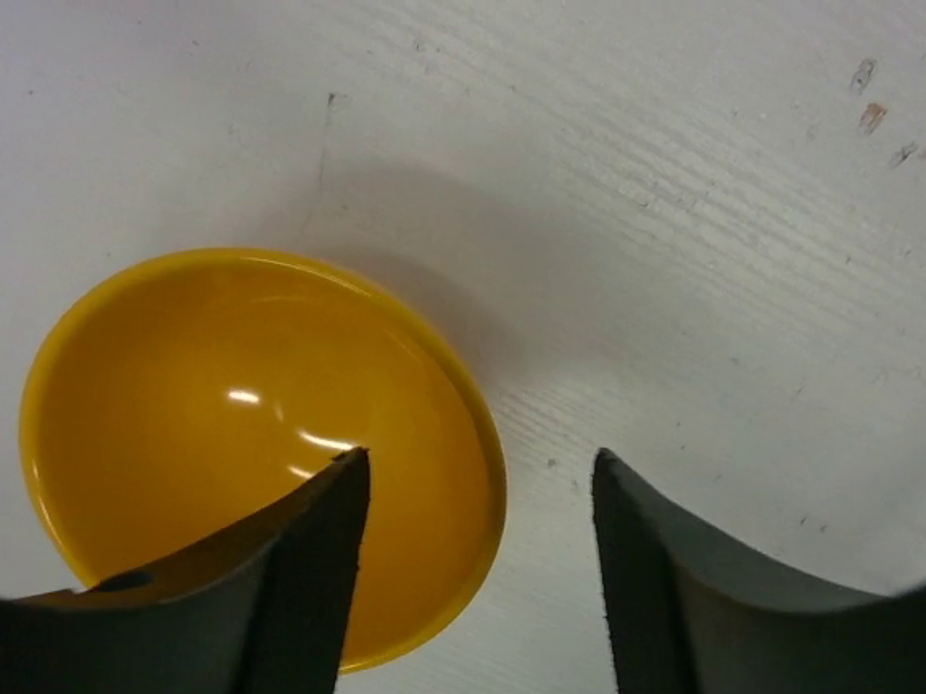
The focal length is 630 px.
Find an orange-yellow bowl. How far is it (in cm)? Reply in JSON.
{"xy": [211, 374], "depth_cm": 17.8}
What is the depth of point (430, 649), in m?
0.230
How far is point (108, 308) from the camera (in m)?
0.130
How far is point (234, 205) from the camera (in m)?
0.177
